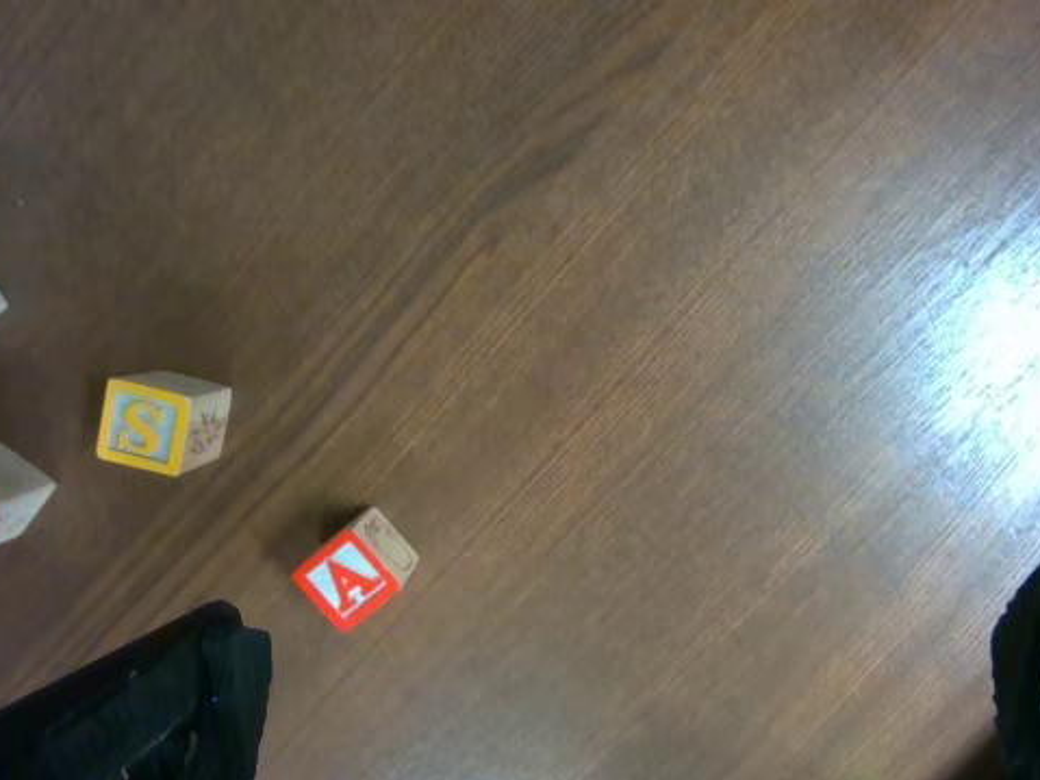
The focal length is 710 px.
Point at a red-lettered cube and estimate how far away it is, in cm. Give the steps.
Pixel: (352, 576)
Opposite edges: (332, 540), (385, 601)
Apparent span = √((385 − 332)² + (601 − 540)²) = 81 px
Physical span ≈ 3.0 cm
Depth = focal length × physical span ÷ apparent span = 710 × 3.0 ÷ 81 = 26.3 cm
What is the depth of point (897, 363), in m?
0.289
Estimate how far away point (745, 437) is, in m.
0.291
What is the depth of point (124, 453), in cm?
25.4
